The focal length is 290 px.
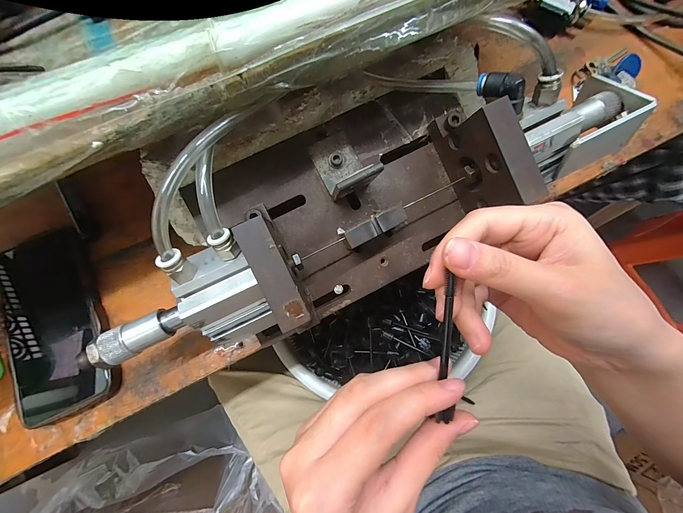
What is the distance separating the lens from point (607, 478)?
0.306m

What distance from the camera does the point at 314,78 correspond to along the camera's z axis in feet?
0.576

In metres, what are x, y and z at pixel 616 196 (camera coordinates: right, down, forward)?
(0.550, -0.119, 0.576)

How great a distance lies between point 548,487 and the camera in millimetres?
258

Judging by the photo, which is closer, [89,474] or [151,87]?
[151,87]

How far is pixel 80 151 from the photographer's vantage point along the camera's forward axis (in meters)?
0.154

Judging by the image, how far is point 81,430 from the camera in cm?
24.5

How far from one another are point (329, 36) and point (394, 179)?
118mm

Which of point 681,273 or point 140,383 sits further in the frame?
point 681,273

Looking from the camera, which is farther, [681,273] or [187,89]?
[681,273]

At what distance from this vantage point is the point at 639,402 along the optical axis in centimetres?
17.5

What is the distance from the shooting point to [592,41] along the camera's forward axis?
1.087ft

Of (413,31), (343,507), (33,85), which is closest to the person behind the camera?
(343,507)

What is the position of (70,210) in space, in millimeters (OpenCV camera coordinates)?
(-263, -45, 279)

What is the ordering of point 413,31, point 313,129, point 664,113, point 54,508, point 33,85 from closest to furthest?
point 33,85
point 413,31
point 313,129
point 664,113
point 54,508

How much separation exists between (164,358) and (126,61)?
0.746 ft

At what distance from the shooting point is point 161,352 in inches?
10.21

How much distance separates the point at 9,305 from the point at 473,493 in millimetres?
489

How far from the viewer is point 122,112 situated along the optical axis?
15.3 centimetres

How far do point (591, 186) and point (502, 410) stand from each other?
52.4cm

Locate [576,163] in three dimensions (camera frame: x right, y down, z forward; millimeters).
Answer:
(182, -72, 222)

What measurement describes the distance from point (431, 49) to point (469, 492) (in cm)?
41.8

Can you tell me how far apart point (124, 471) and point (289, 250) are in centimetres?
49.4
